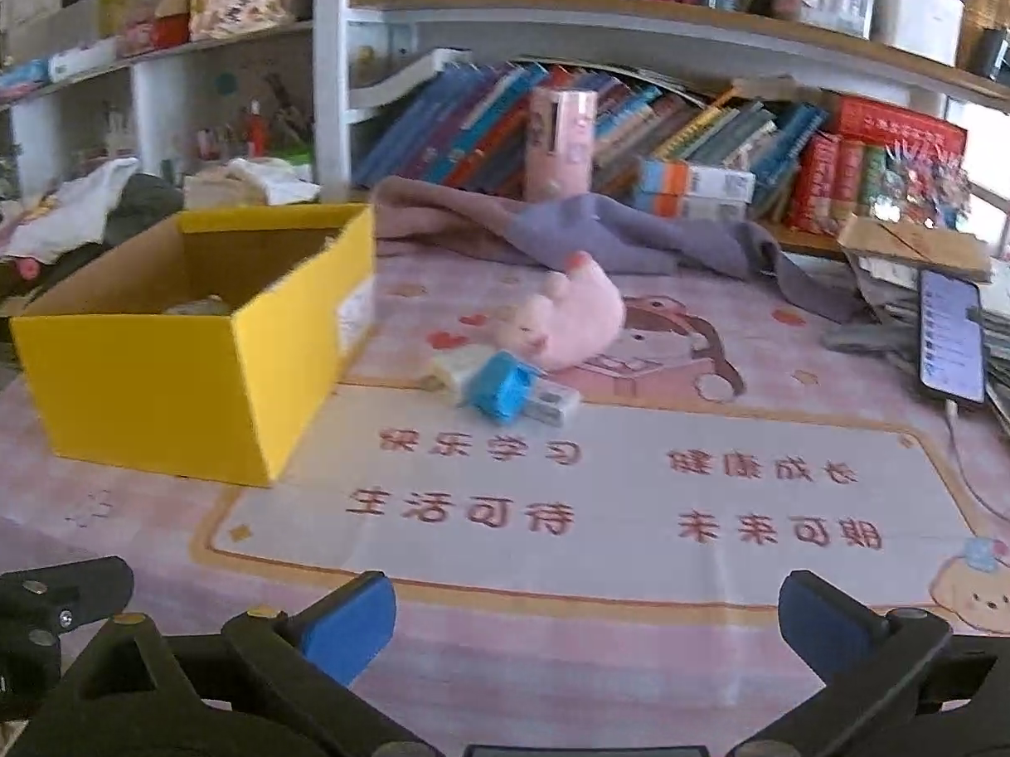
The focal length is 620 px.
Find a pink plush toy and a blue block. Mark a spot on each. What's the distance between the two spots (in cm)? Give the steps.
Pink plush toy: pixel (570, 321), depth ≈ 46.4 cm
Blue block: pixel (502, 389), depth ≈ 41.4 cm
Difference across the image ≈ 7.1 cm
Depth difference = 46.4 − 41.4 = 5.0 cm
Total distance = √(difference across the image² + depth difference²) = √(7.1² + 5.0²) = 8.7 cm
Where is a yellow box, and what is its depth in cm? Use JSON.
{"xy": [133, 385], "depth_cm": 30.8}
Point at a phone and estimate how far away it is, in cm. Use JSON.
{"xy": [953, 370], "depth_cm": 50.3}
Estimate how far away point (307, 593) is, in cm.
29.2
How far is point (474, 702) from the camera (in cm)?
25.5
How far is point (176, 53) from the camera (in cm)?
73.4
